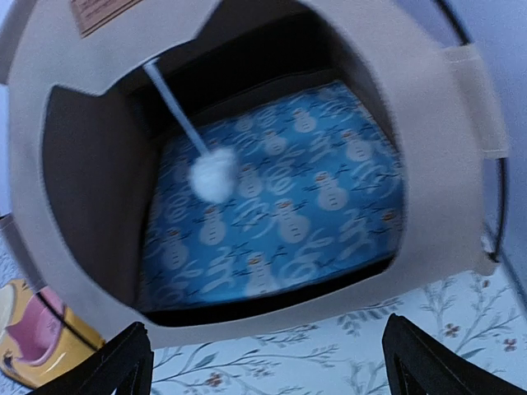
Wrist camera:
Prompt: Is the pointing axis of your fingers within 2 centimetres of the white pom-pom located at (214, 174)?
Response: No

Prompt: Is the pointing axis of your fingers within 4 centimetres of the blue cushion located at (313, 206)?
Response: No

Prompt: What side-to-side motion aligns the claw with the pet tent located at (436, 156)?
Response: 96 millimetres right

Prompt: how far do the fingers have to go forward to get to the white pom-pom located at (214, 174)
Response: 117 millimetres

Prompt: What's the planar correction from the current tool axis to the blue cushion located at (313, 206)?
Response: 52 millimetres right, 52 millimetres down

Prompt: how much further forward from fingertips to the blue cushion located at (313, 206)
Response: 208 millimetres

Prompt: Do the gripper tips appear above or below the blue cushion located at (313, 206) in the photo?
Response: Below

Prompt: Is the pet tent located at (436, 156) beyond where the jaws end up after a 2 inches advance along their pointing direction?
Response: Yes

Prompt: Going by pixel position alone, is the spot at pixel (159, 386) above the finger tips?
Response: No

